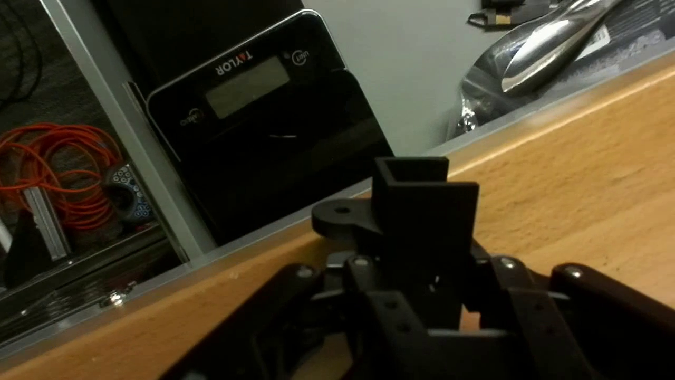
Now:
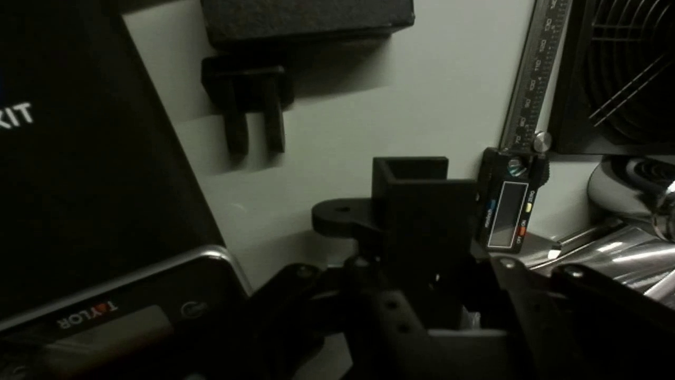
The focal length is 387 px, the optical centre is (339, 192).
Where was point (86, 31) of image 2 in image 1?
out of view
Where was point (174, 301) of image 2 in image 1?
[286, 50]
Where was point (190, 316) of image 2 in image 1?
[298, 63]
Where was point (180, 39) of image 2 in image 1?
out of view
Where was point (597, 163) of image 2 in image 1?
out of view
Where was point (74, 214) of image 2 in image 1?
out of view
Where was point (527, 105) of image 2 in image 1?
out of view
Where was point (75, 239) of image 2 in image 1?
[221, 12]
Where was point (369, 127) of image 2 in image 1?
out of view
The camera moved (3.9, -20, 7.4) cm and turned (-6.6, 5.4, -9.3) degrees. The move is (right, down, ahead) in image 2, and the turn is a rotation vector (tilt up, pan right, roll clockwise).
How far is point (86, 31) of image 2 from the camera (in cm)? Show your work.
In image 1: out of view, so can't triangulate
Depth ≈ 16.2 cm
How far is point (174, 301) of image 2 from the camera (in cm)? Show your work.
In image 1: (286, 50)
Lens distortion: small
Without the rotation = (286, 50) rotated by (6.6, -5.4, 9.3) degrees = (274, -16)
Parallax in y = -16 − 301 = -317 px
Pixels from centre = -16 − 192 = -208 px
Depth = (focal length × move down − pixels from centre × move ahead) / parallax = (387 × (-20) − (-208) × 7.4) / (-317) = (-7740 − (-1539.2)) / (-317) = -6200.8 / (-317) = 19.6 cm
